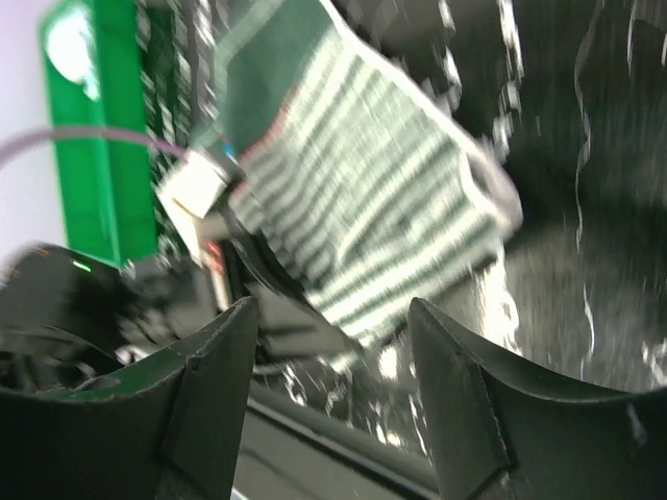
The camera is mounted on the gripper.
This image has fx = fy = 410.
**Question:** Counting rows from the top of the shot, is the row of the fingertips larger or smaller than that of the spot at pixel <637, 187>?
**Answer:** Larger.

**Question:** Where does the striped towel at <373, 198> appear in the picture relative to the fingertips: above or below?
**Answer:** Above.

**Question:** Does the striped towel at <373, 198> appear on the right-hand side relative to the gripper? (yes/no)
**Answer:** Yes.

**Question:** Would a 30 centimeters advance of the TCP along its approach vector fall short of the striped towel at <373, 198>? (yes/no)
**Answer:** No.

